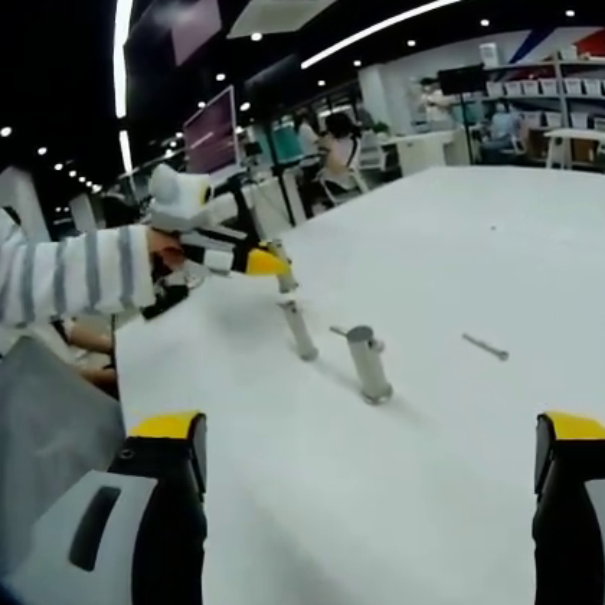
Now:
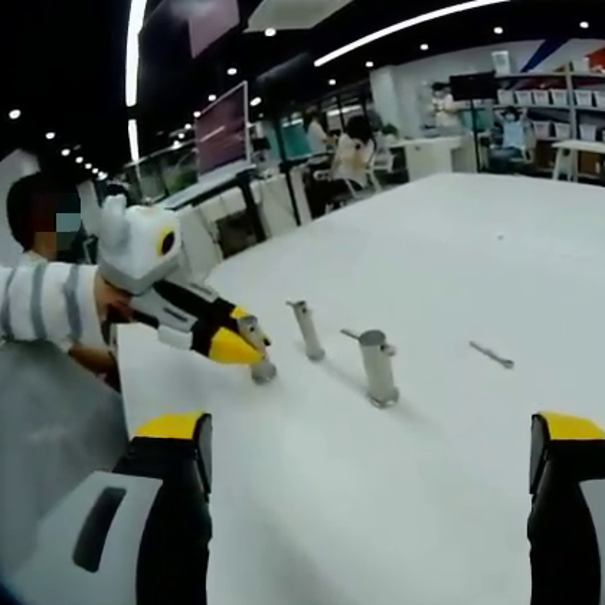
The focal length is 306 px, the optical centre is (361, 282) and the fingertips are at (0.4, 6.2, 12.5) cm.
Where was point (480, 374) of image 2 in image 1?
[474, 367]
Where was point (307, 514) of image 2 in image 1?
[303, 514]
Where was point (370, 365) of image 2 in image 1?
[360, 361]
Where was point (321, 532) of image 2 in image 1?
[317, 532]
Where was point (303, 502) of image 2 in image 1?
[298, 501]
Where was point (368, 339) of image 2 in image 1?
[355, 335]
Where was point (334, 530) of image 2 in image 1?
[330, 530]
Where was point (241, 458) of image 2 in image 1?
[236, 458]
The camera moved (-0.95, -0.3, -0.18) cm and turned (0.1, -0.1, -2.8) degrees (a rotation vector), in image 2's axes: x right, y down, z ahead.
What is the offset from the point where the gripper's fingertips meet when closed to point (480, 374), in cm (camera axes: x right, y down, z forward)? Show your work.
Match in image 1: (474, 367)
Lens distortion: too large to triangulate
Estimated depth ~ 23.6 cm
Right of the camera ~ 10.0 cm
Down from the camera ~ 7.7 cm
From the fingertips = (right, down, depth) - fingertips = (10.0, 7.7, 23.6) - (0.4, 6.2, 12.5) = (9.6, 1.5, 11.1) cm
Between the fingers? no
